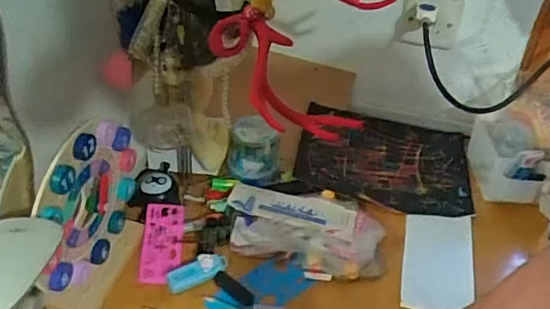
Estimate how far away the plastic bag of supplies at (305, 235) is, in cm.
71.4
